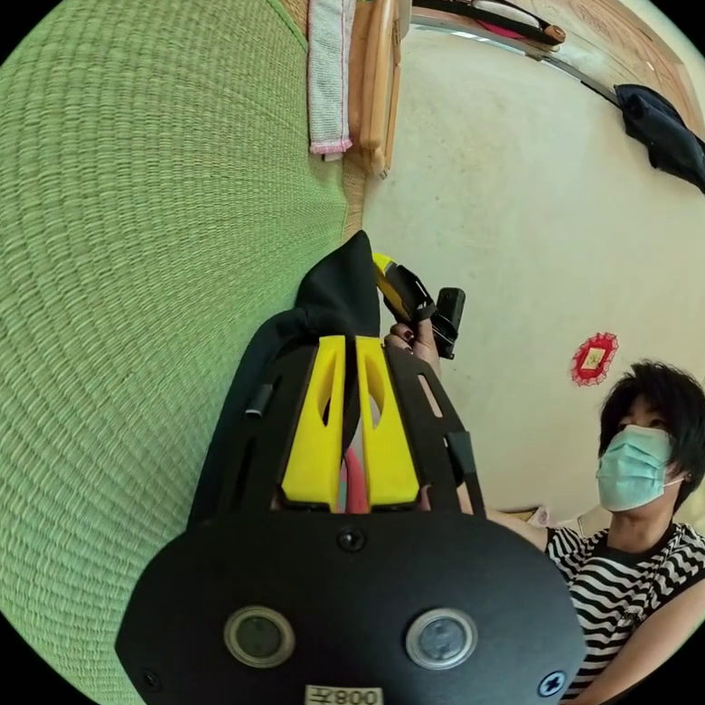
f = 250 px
Query: If I drew a straight line from pixel (513, 250) to pixel (557, 270), how long would it be? Report lengths in mm.
Result: 196 millimetres
Query: Please determine whether pixel (544, 366) is closer to the camera than pixel (557, 270). (Y/N)
Result: N
Query: What is the depth value of pixel (131, 263)? Report lengths in mm.
Result: 78 millimetres
Query: Is pixel (369, 125) at less than 600 millimetres from the camera? (Y/N)
Result: Y
Query: Which is the more distant of pixel (544, 325) and pixel (513, 250)?
Result: pixel (544, 325)
Query: Distance of pixel (531, 355) from the lens? Report lengths in mm.
Result: 900 millimetres
Query: Can you measure pixel (531, 355) to pixel (131, 263)? Report lengths in mm.
Result: 1168 millimetres
